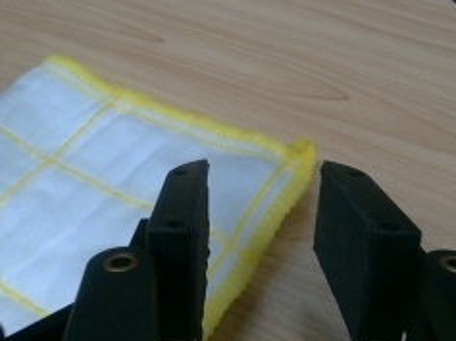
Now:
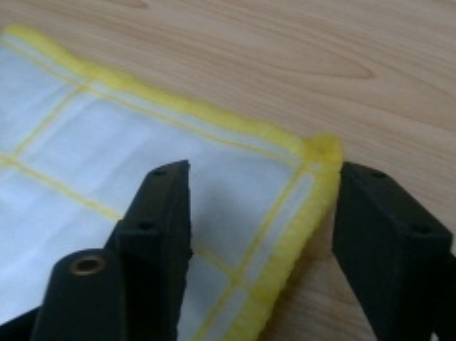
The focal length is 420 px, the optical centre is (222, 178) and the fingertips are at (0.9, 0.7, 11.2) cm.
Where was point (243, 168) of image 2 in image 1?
[237, 164]
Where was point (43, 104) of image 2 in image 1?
[78, 117]
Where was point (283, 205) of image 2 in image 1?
[267, 190]
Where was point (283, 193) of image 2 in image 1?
[267, 181]
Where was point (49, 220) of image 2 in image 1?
[83, 206]
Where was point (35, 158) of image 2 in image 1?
[71, 159]
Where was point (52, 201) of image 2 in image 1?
[86, 192]
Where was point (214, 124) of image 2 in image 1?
[216, 133]
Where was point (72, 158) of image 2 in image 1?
[101, 159]
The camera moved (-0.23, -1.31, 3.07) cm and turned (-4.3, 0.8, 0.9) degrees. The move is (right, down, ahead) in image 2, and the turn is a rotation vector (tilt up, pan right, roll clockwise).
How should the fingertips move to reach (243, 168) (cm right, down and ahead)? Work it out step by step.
Match in image 1: (237, 164)
Lens distortion: small
Without the rotation = (237, 164) rotated by (4.3, -0.8, -0.9) degrees = (231, 132)
Disparity in y = 132 - 168 = -36 px
Pixels from centre = 132 - 178 = -46 px
Depth = (focal length · move down - pixels from centre · move ahead) / disparity = (420 · (-1.31) - (-46) · 3.07) / (-36) = (-550.2 - (-141.22)) / (-36) = -408.98 / (-36) = 11.4 cm
Right of the camera = (x - centre x) · depth / focal length = (243 - 222) · 11.4 / 420 = 0.6 cm
Down from the camera = (y - centre y) · depth / focal length = (168 - 178) · 11.4 / 420 = -0.3 cm
Offset = (right, down, depth) - fingertips = (0.6, -0.3, 11.4) - (0.9, 0.7, 11.2) = (-0.3, -1.0, 0.2) cm
Between the fingers? yes
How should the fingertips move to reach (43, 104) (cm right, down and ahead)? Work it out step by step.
Match in image 1: (78, 117)
Lens distortion: small
Without the rotation = (78, 117) rotated by (4.3, -0.8, -0.9) degrees = (68, 86)
Disparity in x = 68 - 43 = 25 px
Pixels from centre = 68 - 222 = -154 px
Depth = (focal length · move right - pixels from centre · move ahead) / disparity = (420 · (-0.23) - (-154) · 3.07) / 25 = (-96.6 - (-472.78)) / 25 = 376.18 / 25 = 15.0 cm
Right of the camera = (x - centre x) · depth / focal length = (43 - 222) · 15.0 / 420 = -6.4 cm
Down from the camera = (y - centre y) · depth / focal length = (104 - 178) · 15.0 / 420 = -2.6 cm
Offset = (right, down, depth) - fingertips = (-6.4, -2.6, 15.0) - (0.9, 0.7, 11.2) = (-7.3, -3.3, 3.8) cm
Between the fingers? no
